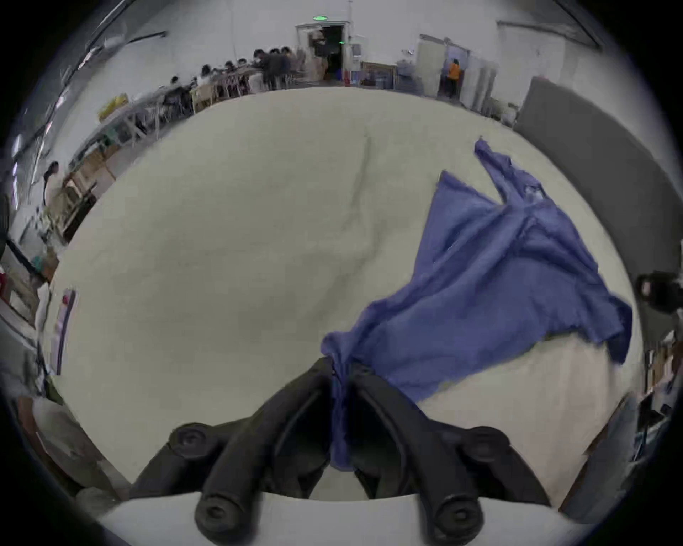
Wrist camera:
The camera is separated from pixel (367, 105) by 0.50m.
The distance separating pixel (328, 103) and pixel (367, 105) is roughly 0.12m.
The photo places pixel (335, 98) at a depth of 0.53m.
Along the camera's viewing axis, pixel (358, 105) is 0.49m out.
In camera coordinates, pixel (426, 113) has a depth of 0.52m.
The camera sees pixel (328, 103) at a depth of 0.49m.
